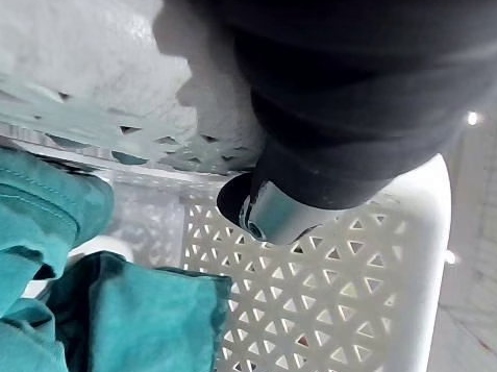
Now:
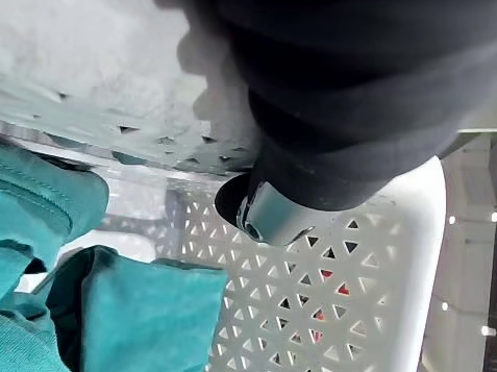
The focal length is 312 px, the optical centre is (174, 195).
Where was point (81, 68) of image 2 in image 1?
moved
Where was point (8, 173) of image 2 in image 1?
moved
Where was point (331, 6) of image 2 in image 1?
on the gripper
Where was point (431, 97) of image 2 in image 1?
on the gripper
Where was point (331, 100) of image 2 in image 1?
on the gripper
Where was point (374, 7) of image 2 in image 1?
on the gripper
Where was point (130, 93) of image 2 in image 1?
moved
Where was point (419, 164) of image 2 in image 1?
on the gripper
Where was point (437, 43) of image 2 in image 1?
on the gripper
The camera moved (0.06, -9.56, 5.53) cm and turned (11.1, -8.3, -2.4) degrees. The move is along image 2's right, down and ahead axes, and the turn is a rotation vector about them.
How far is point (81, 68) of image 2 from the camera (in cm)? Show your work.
Match in image 1: it moved, so can't triangulate
Estimated depth ≈ 5.1 cm
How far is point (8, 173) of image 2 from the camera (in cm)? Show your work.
Match in image 1: it moved, so can't triangulate
Estimated depth ≈ 8.1 cm
